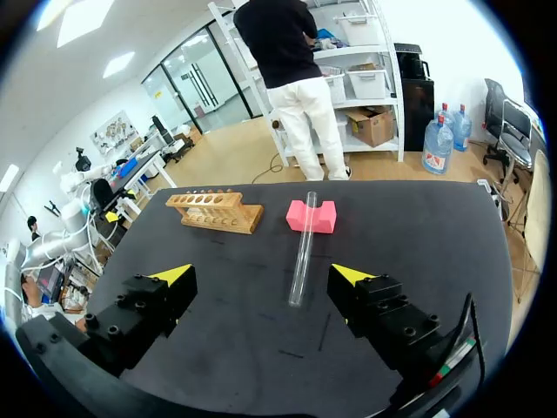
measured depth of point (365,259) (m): 0.246
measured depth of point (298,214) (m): 0.316
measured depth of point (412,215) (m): 0.254
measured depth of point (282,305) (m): 0.247
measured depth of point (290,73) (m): 0.786
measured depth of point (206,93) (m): 3.421
